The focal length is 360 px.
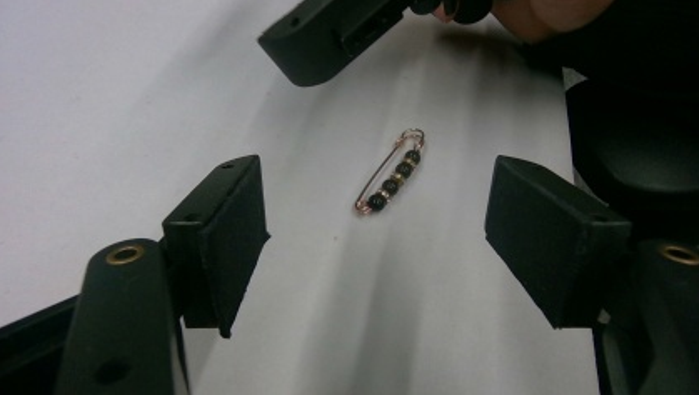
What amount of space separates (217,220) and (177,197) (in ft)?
0.309

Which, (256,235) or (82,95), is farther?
(82,95)

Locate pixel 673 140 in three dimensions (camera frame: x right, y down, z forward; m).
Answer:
(0.173, -0.030, 0.192)

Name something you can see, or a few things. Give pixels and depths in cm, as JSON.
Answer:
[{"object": "beaded safety pin", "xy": [392, 172], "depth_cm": 16.4}]

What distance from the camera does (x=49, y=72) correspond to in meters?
0.194

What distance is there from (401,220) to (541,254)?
0.251ft

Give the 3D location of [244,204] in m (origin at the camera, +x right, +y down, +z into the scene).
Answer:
(-0.027, 0.002, 0.092)

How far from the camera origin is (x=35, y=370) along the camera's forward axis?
0.209ft

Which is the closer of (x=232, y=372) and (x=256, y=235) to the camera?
(x=256, y=235)

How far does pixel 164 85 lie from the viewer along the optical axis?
194mm

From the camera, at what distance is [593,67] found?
0.658 ft

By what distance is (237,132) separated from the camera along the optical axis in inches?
7.06

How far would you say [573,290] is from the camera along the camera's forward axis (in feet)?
0.252

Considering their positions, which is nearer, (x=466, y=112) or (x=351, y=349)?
(x=351, y=349)

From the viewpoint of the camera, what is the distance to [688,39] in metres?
0.168

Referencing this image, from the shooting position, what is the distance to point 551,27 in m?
0.179

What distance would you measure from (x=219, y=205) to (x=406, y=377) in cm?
9.0
